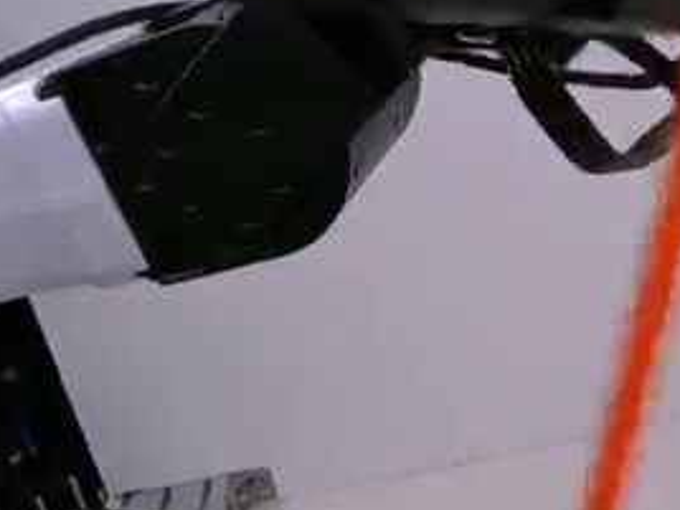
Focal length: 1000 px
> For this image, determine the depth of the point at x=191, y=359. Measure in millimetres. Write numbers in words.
Nine hundred thirty-two millimetres.
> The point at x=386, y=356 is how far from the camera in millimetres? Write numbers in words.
Nine hundred twenty-eight millimetres.
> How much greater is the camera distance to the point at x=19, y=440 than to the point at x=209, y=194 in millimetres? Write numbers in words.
One thousand five hundred fifty millimetres.
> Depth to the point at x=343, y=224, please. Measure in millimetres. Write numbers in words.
Eight hundred seventy-eight millimetres.
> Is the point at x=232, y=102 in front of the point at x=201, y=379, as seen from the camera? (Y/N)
Y.
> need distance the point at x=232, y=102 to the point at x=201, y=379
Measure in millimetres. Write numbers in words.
Seven hundred thirty-nine millimetres.
